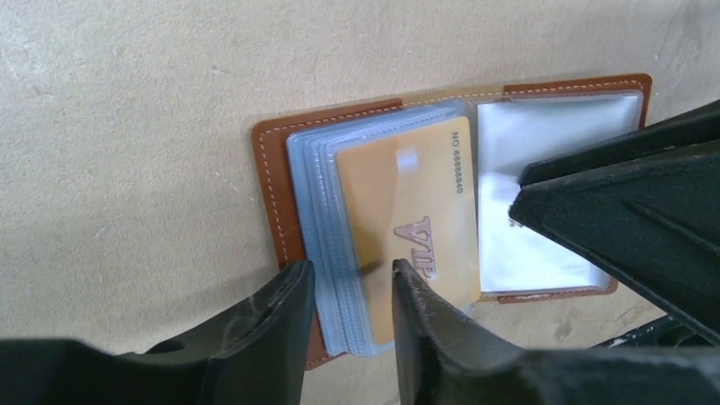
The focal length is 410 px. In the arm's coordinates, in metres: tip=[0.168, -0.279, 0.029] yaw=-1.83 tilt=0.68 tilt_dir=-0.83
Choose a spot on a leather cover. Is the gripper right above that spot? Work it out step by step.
Leather cover: at (272, 131)
Where the gripper would land: (347, 263)
Offset right in the picture ≈ -0.022 m
Offset up in the picture ≈ 0.048 m
Picture right, in the arm's axes = (cos(yaw), sin(yaw)) = (cos(-1.83), sin(-1.83)) = (-0.256, -0.967)
Picture up, in the arm's axes = (-sin(yaw), cos(yaw)) = (0.967, -0.256)
Move = offset right × picture right + offset up × picture up = -0.022 × (-0.256, -0.967) + 0.048 × (0.967, -0.256) = (0.052, 0.009) m
Target = tip + move = (0.168, -0.279) + (0.052, 0.009) = (0.220, -0.270) m
Length of the move = √(0.052² + 0.009²) = 0.053 m
Lined up (within 0.02 m)? 0.053 ≥ 0.02, so no
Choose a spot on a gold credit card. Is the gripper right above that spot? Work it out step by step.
Gold credit card: at (407, 172)
Where the gripper would land: (347, 263)
Offset right in the picture ≈ 0.023 m
Offset up in the picture ≈ 0.033 m
Picture right, in the arm's axes = (cos(yaw), sin(yaw)) = (cos(-1.83), sin(-1.83)) = (-0.256, -0.967)
Picture up, in the arm's axes = (-sin(yaw), cos(yaw)) = (0.967, -0.256)
Move = offset right × picture right + offset up × picture up = 0.023 × (-0.256, -0.967) + 0.033 × (0.967, -0.256) = (0.026, -0.031) m
Target = tip + move = (0.168, -0.279) + (0.026, -0.031) = (0.194, -0.310) m
Length of the move = √(0.026² + (-0.031)²) = 0.040 m
Lined up (within 0.02 m)? 0.040 ≥ 0.02, so no
